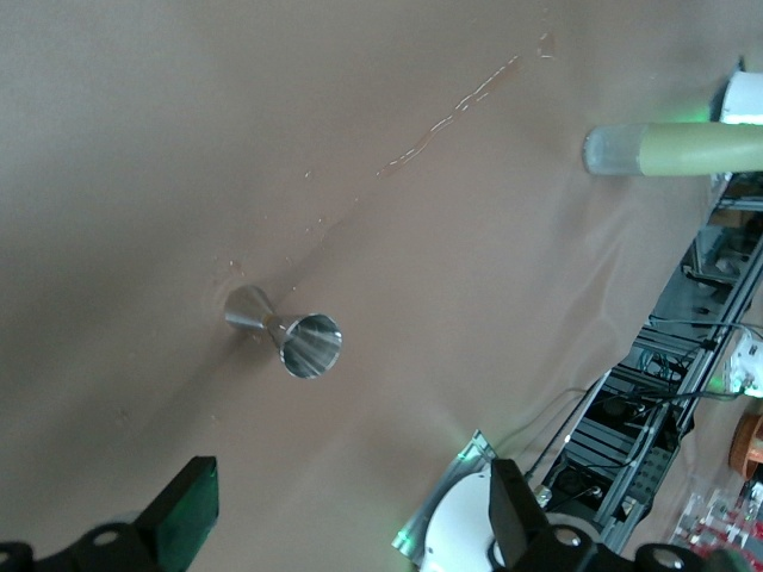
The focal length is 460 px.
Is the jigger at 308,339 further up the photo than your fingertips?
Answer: Yep.
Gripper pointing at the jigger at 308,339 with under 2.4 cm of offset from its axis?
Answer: Nope
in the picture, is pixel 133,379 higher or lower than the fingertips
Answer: Higher.
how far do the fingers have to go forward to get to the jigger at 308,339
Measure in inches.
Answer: Approximately 7.0 in.
